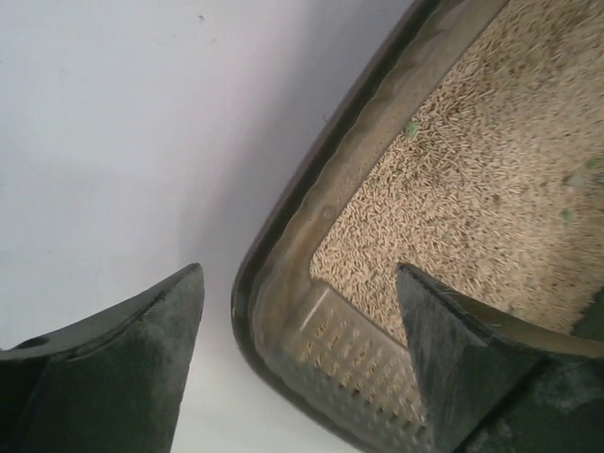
**Question:** Which object has the greater depth, point (285,330) or the litter at (472,189)? Use a full sentence.
**Answer:** Of point (285,330) and the litter at (472,189), the one farther from the camera is the litter at (472,189).

**Question:** Can you tell me which is farther away, point (312,321) or point (315,134)? Use a full sentence.
**Answer:** Of point (312,321) and point (315,134), the one sitting further away is point (315,134).

**Question:** How far off is point (268,343) from whoever took this picture, in metres? Tell me briefly.
**Answer:** The depth of point (268,343) is 0.200 metres.

**Question:** I'd like the distance from the camera to point (243,420). I need it in metres. Tell me briefly.
**Answer:** The range from the camera to point (243,420) is 0.295 metres.

